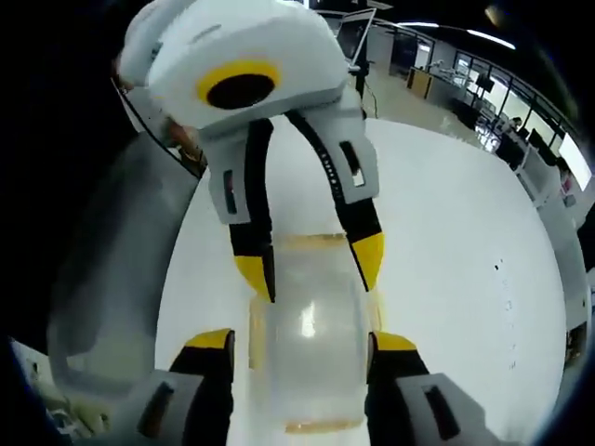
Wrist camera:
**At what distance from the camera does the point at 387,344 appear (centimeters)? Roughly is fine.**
About 8 cm.

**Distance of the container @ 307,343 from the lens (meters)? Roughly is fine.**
About 0.20 m.

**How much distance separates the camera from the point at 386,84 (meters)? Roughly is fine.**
About 3.24 m.

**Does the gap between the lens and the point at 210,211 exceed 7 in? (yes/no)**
Yes.

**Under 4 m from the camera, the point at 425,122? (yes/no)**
Yes.

